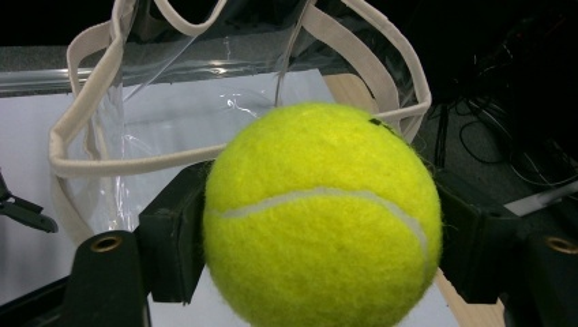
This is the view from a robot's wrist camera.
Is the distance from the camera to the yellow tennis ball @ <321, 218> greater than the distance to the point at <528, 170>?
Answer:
No
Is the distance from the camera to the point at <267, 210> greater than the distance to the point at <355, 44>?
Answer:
No
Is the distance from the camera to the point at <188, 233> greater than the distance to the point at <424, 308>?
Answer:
No
